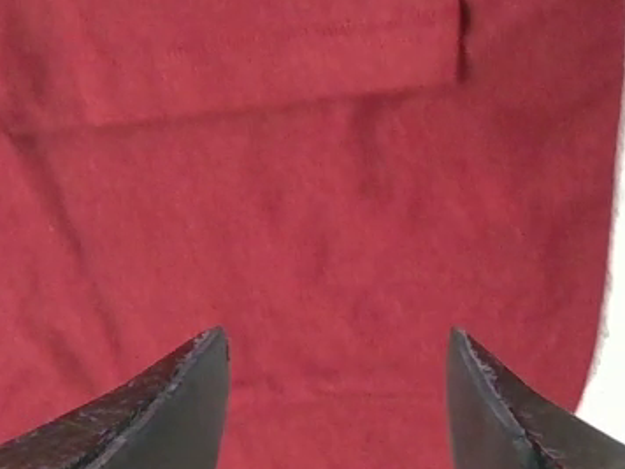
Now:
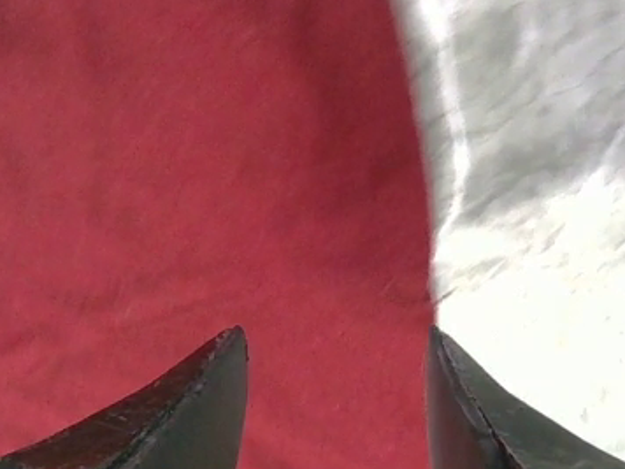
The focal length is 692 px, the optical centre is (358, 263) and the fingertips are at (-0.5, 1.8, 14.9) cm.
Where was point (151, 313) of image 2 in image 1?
[359, 391]
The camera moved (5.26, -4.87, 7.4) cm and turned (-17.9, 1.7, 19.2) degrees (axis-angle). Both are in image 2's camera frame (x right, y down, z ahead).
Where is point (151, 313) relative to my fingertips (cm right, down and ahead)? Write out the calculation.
Same point in image 1: (359, 391)
Lens distortion: small
With the camera's turn undone = (359, 391) rotated by (17.9, -1.7, -19.2) degrees = (344, 173)
Parallax in x = 344 - 151 = 193 px
Pixels from centre = 344 - 358 = -14 px
Depth = (focal length * move right - pixels from centre * move ahead) / parallax = (692 * 5.26 - (-14) * 7.4) / 193 = (3639.92 - (-103.6)) / 193 = 3743.52 / 193 = 19.4 cm
Right of the camera = (x - centre x) * depth / focal length = (151 - 358) * 19.4 / 692 = -5.8 cm
Down from the camera = (y - centre y) * depth / focal length = (313 - 263) * 19.4 / 692 = 1.4 cm
From the fingertips = (right, down, depth) - fingertips = (-5.8, 1.4, 19.4) - (-0.5, 1.8, 14.9) = (-5.3, -0.4, 4.5) cm
Between the fingers? no
